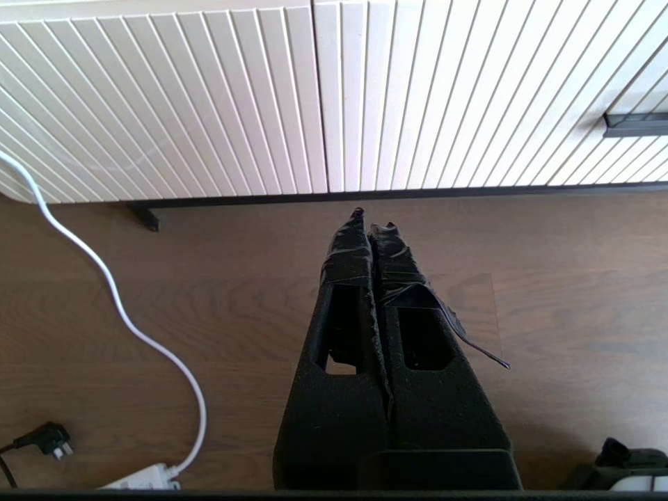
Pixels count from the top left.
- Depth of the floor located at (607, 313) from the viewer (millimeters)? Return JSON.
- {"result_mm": 693}
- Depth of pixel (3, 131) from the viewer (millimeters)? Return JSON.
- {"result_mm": 484}
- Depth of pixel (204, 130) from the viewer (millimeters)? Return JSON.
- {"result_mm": 495}
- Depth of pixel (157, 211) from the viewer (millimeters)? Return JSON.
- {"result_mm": 777}
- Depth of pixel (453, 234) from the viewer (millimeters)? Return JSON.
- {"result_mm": 749}
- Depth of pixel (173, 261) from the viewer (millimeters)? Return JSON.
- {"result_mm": 742}
